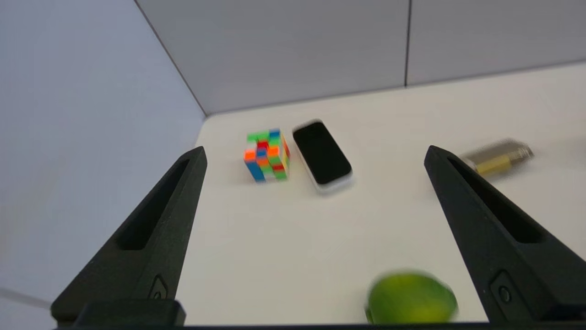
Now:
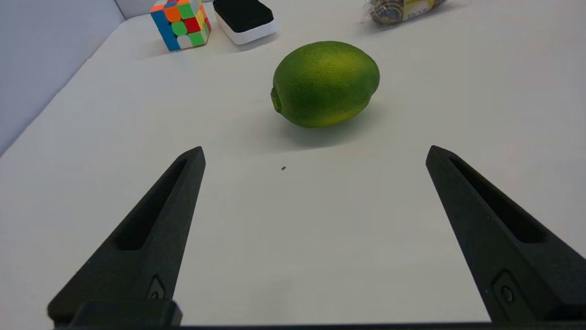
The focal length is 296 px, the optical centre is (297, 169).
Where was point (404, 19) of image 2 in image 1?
hidden
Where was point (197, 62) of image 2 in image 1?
[282, 204]
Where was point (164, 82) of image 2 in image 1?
[256, 225]
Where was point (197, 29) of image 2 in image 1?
[281, 168]
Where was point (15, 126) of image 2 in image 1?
hidden
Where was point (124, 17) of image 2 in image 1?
[206, 115]
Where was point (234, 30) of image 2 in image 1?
[316, 182]
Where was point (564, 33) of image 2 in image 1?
out of view
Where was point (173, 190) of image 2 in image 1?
on the gripper
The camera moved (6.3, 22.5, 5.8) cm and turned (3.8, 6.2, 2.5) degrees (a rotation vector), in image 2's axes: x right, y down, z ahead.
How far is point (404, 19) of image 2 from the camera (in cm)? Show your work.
In image 1: hidden, so can't triangulate
Depth ≈ 35.9 cm
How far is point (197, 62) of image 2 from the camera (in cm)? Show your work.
In image 1: (282, 204)
Lens distortion: small
Without the rotation = (282, 204) rotated by (-3.8, -6.2, -2.5) degrees = (251, 226)
Shift in y = 226 − 62 = 164 px
Pixels from centre = 226 − 169 = 57 px
Depth = (focal length × move down − pixels from centre × move ahead) / shift = (296 × 22.5 − 57 × 5.8) / 164 = (6660 − 330.6) / 164 = 6329.4 / 164 = 38.6 cm
